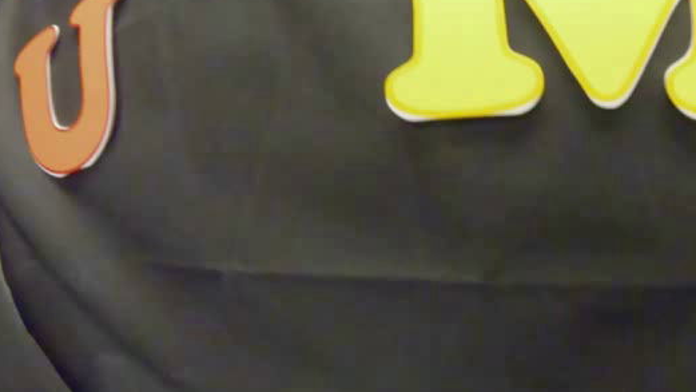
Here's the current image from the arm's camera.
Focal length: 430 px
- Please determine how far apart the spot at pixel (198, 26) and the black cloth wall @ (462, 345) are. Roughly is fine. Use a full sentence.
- The spot at pixel (198, 26) and the black cloth wall @ (462, 345) are 507 millimetres apart.
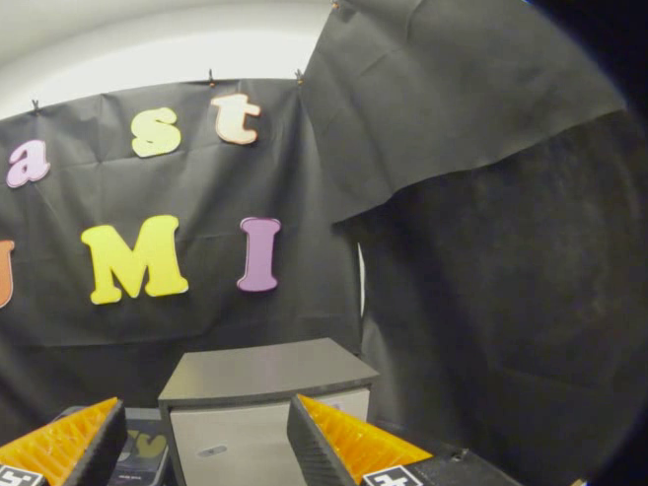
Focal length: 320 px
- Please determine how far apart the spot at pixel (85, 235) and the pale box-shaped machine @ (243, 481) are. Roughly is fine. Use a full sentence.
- The spot at pixel (85, 235) and the pale box-shaped machine @ (243, 481) are 1043 millimetres apart.
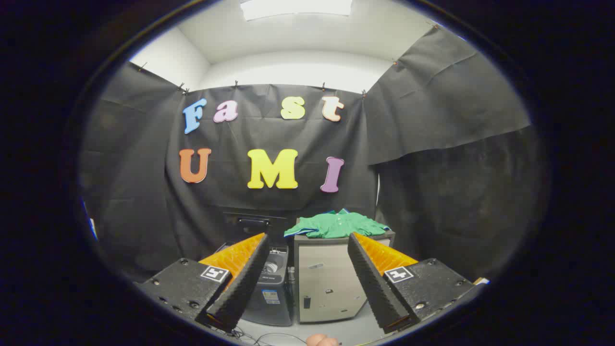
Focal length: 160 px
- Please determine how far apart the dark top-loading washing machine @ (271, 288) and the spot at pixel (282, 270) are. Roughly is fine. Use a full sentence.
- The dark top-loading washing machine @ (271, 288) and the spot at pixel (282, 270) are 147 millimetres apart.
